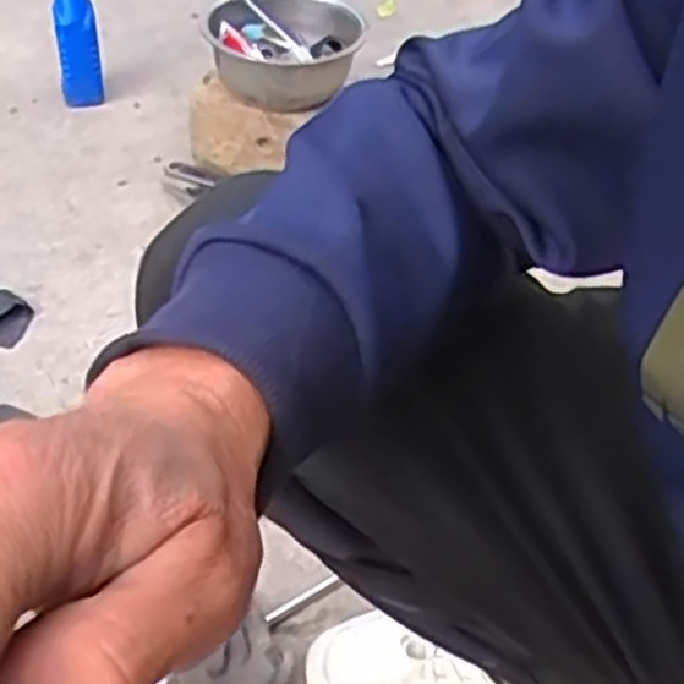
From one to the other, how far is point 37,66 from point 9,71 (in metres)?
0.042

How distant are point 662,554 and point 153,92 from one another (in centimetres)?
101.0

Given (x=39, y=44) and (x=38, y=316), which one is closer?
(x=38, y=316)

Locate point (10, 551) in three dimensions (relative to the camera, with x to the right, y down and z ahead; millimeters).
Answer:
(-57, 36, 163)

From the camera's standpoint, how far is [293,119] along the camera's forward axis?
3.508ft

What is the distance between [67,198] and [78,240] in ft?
0.297

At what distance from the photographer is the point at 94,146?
117.9cm

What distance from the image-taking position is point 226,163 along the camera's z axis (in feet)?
3.691

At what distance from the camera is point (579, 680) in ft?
1.877

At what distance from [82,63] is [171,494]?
3.692 ft

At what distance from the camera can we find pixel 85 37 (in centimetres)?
119.2

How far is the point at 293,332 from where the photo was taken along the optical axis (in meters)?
0.284

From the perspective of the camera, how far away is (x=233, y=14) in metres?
1.072

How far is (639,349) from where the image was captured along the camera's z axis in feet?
1.108

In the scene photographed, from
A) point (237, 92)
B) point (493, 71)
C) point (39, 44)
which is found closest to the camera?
point (493, 71)

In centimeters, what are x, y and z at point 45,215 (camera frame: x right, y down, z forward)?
(-33.4, -14.2, 106.2)

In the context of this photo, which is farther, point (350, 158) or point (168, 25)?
point (168, 25)

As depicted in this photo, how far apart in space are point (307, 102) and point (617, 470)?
66.8cm

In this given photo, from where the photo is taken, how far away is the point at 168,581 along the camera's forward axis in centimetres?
18.6

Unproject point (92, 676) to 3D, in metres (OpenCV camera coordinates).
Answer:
(-0.043, 0.058, 0.167)

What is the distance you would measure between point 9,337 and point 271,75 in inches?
15.09

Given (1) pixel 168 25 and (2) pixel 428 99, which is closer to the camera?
(2) pixel 428 99

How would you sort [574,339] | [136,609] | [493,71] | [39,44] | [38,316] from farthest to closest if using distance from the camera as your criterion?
[39,44]
[38,316]
[574,339]
[493,71]
[136,609]
